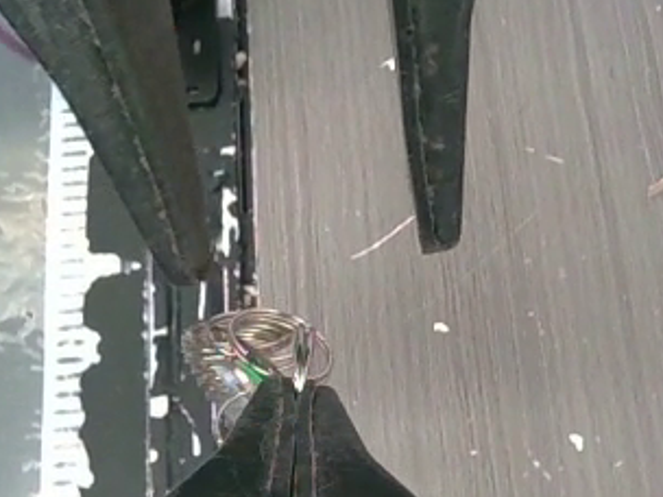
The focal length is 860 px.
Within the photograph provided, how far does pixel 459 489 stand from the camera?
1.660 feet

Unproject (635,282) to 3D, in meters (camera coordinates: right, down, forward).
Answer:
(0.191, 0.022, 0.543)

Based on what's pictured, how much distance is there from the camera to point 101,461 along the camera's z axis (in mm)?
515

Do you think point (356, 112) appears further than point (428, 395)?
Yes

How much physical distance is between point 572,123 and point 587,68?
4.2 centimetres

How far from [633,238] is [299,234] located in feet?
0.701

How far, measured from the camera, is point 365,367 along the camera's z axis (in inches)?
20.89

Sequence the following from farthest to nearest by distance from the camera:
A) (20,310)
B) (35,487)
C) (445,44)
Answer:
1. (20,310)
2. (35,487)
3. (445,44)

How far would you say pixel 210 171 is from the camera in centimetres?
57.6

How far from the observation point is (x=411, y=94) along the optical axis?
0.381 feet

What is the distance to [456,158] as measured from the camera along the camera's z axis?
0.403 feet

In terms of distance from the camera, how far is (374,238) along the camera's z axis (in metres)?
0.557

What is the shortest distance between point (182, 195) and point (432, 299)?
42.8cm

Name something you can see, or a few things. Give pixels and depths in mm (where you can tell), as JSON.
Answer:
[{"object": "green key", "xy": [251, 373]}, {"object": "table", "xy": [605, 419], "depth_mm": 517}]

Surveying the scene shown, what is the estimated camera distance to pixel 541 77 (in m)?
0.591

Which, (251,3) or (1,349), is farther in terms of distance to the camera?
(251,3)

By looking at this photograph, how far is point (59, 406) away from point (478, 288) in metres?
0.273

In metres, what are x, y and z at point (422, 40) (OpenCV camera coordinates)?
(0.011, -0.026, 0.111)
